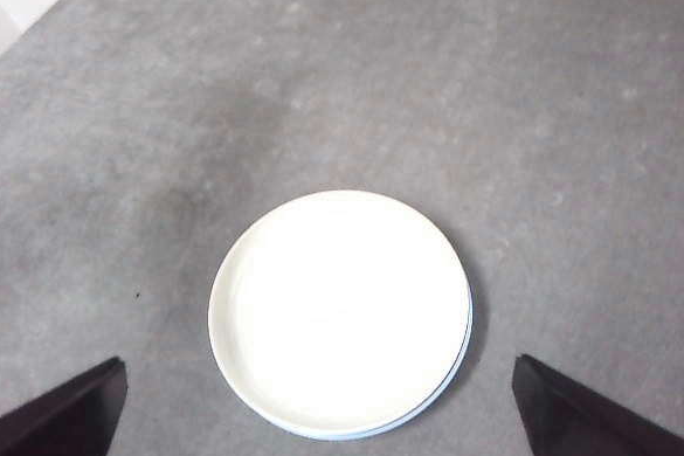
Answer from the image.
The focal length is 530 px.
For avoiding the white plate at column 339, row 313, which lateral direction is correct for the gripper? left
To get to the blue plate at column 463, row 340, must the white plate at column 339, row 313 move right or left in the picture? right
